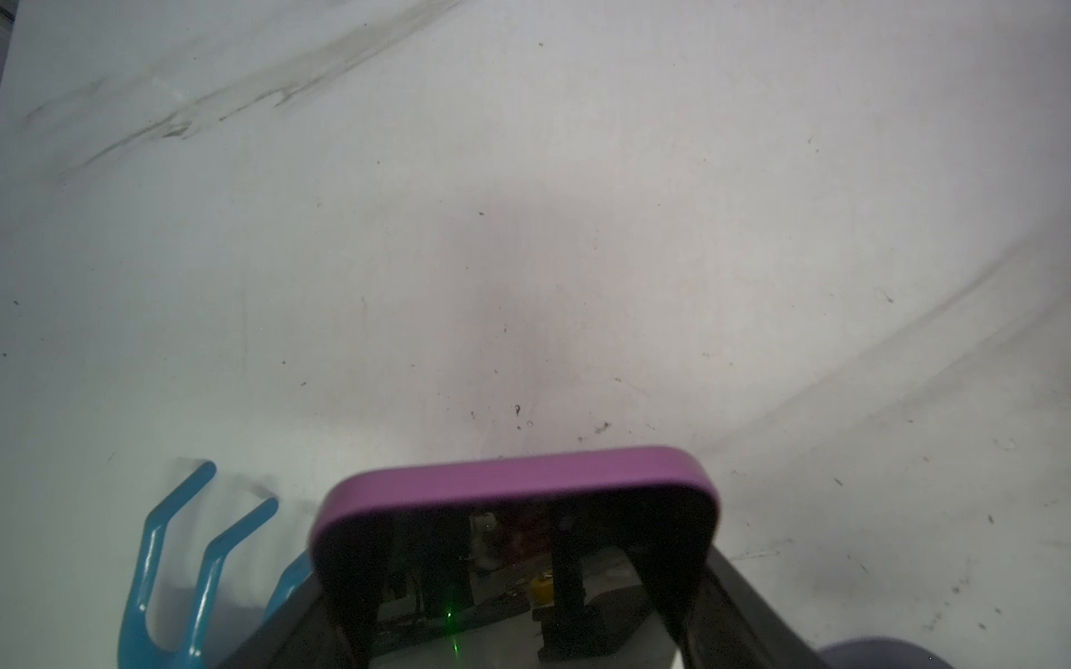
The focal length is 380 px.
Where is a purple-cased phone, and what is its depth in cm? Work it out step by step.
Location: (459, 484)
Endpoints: (321, 505), (711, 482)
Span in pixels = sqrt((711 - 321)^2 + (505 - 482)^2) = 391 px
Physical span ≈ 6.2 cm
Depth = focal length * physical span / span in pixels = 380 * 6.2 / 391 = 6.0 cm
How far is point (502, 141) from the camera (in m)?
0.173
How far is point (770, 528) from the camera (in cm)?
14.0
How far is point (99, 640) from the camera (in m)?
0.160
